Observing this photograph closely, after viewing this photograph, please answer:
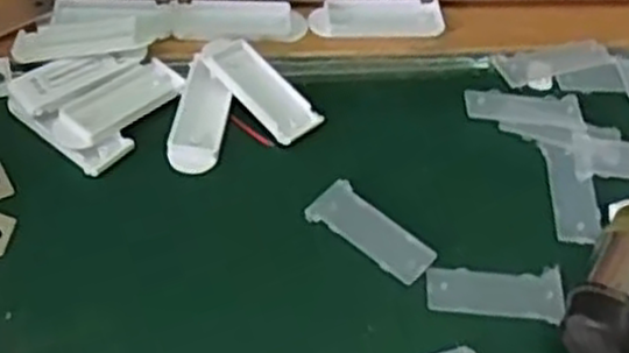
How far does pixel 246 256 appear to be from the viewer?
0.322m

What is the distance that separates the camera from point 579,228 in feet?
1.102

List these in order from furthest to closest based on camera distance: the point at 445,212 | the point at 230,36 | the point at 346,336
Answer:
the point at 230,36 → the point at 445,212 → the point at 346,336

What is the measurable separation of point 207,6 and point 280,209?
0.107m

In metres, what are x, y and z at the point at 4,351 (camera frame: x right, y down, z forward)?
(-0.101, 0.057, 0.288)

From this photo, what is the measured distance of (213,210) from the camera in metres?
0.332

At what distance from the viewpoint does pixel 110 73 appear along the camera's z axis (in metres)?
0.358

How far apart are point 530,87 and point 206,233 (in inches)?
6.03

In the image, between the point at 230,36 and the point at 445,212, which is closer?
the point at 445,212

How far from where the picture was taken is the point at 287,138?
0.352m

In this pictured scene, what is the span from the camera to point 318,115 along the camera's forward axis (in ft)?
1.180

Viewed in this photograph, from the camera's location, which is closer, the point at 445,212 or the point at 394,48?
the point at 445,212

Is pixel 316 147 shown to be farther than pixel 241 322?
Yes

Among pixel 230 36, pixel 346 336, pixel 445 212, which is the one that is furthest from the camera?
pixel 230 36

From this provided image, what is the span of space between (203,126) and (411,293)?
10.5cm

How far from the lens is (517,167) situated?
14.02 inches

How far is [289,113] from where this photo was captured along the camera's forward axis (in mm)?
357

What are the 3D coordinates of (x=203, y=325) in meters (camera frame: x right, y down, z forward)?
(-0.038, 0.051, 0.303)

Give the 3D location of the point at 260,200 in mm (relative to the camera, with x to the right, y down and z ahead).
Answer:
(-20, 9, 337)

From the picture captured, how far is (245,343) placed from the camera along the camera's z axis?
0.301 metres

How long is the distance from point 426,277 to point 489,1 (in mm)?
148

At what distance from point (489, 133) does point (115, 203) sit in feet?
0.494

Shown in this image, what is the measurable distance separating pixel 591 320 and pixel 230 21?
0.637 feet
